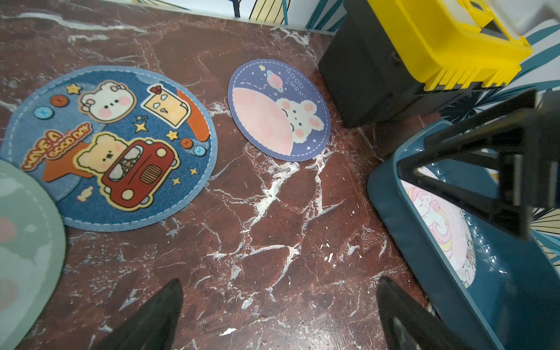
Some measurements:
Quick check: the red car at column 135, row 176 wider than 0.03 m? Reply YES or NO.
YES.
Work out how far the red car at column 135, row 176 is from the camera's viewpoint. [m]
0.20 m.
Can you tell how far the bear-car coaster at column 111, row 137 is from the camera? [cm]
21 cm.
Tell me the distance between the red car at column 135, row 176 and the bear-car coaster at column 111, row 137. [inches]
2 in.
